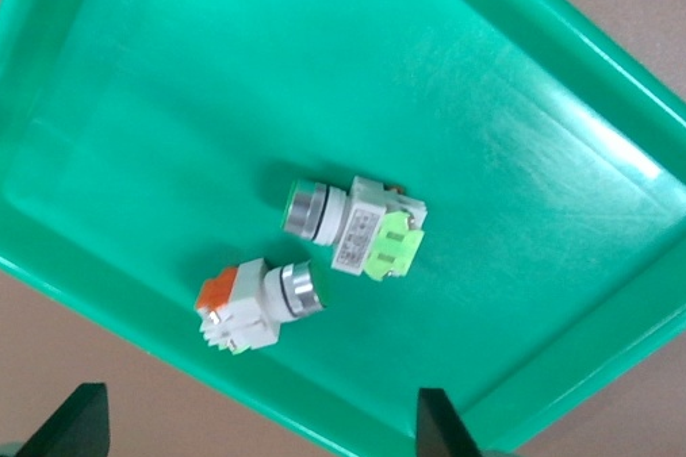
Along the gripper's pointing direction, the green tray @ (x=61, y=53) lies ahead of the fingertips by 87 millimetres.
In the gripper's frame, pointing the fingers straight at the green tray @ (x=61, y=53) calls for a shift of 98 millimetres left and 132 millimetres up.
